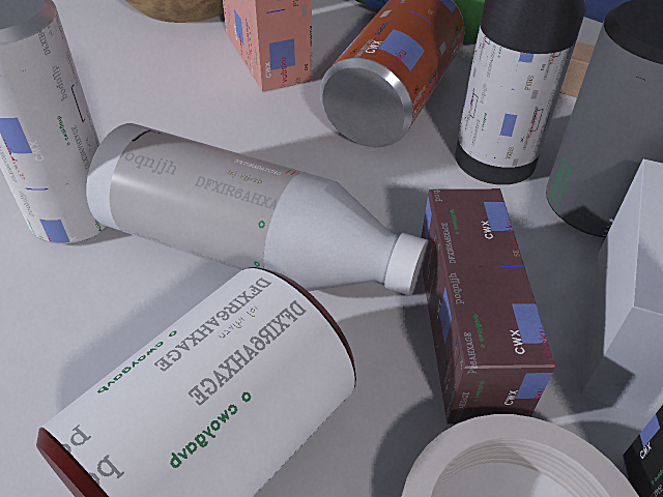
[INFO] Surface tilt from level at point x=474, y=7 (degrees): 76 degrees
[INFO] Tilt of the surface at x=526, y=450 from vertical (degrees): 0 degrees
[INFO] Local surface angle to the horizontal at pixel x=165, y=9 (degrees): 59 degrees
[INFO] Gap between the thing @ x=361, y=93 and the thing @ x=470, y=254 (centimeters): 8 centimeters
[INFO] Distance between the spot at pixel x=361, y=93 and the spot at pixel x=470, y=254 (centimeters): 15 centimeters
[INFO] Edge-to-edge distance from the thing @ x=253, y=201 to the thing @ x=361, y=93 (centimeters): 8 centimeters
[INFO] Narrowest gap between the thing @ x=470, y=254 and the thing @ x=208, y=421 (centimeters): 4 centimeters
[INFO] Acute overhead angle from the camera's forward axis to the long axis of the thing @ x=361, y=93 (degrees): 24 degrees
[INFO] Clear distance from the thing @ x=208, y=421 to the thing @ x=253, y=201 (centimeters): 2 centimeters
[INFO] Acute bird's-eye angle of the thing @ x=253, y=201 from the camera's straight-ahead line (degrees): 68 degrees
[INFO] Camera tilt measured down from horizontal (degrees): 47 degrees
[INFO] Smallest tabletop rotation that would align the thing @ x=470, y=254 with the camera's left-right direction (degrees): 89 degrees
